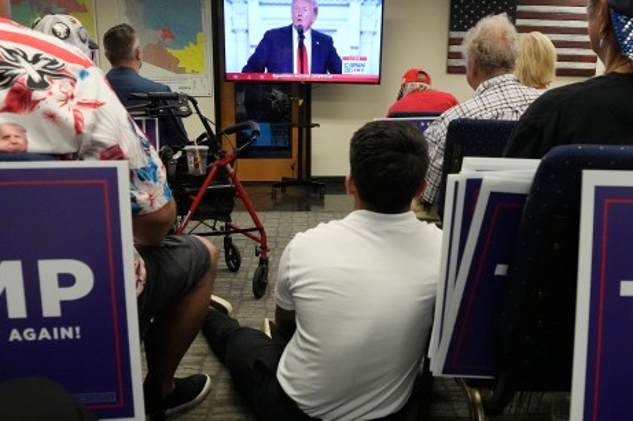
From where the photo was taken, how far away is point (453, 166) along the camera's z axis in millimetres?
2148

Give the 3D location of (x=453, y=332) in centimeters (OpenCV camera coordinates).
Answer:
(26, 24, 112)

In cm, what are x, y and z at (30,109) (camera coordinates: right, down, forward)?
(-50, -18, 109)

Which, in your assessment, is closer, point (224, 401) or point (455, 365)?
point (455, 365)

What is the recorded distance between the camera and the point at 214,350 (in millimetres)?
2028

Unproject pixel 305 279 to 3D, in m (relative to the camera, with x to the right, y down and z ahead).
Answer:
(-0.03, 0.17, 1.44)

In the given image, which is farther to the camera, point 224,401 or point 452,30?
point 452,30

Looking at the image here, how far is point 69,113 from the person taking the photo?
1107 millimetres

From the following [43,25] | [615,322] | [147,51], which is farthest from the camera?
[147,51]

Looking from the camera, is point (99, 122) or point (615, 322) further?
point (99, 122)

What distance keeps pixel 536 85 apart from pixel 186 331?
6.68 feet

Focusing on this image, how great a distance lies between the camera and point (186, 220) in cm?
299

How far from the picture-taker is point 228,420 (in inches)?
68.2

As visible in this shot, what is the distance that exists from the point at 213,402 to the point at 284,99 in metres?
4.63

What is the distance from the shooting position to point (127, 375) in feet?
3.17

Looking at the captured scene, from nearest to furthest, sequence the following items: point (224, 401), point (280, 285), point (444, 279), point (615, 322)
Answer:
point (615, 322) < point (444, 279) < point (280, 285) < point (224, 401)

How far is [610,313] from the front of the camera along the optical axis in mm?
898

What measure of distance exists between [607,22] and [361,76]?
4880mm

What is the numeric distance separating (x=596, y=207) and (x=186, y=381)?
1.38 meters

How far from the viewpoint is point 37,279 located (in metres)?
0.92

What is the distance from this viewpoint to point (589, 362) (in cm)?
90

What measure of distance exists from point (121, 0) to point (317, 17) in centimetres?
194

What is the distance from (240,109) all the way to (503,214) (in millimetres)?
5466
